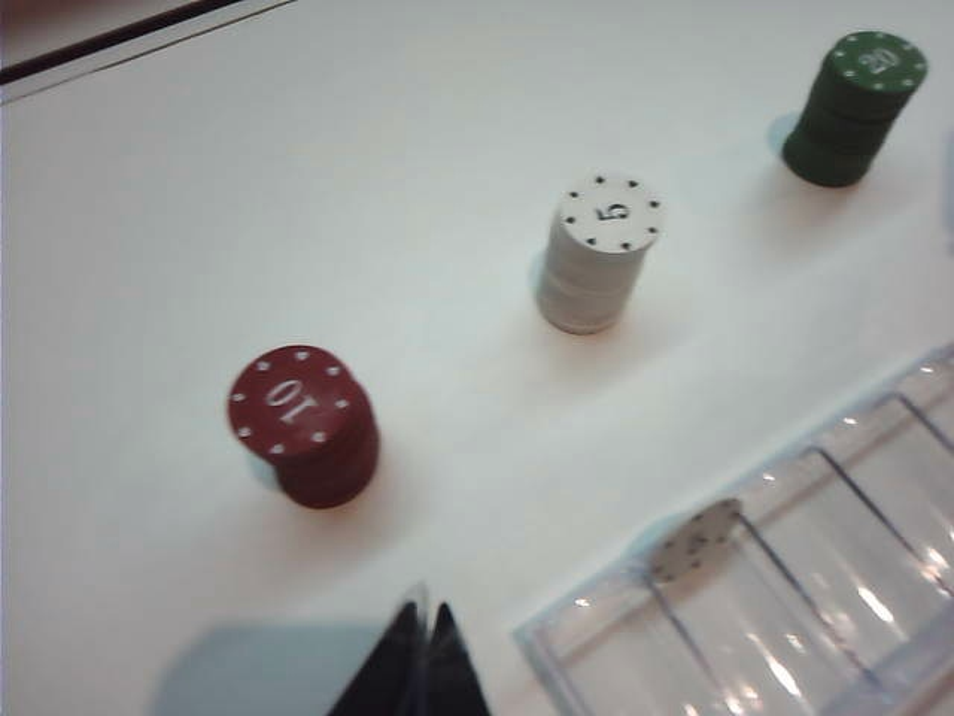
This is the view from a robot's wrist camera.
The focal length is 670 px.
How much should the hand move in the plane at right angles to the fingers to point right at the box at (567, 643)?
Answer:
34 mm to the right, 111 mm down
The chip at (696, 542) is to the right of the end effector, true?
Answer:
yes
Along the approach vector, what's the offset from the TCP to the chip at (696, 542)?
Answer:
101 mm
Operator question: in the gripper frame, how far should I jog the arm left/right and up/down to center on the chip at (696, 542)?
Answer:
76 mm to the right, 80 mm down
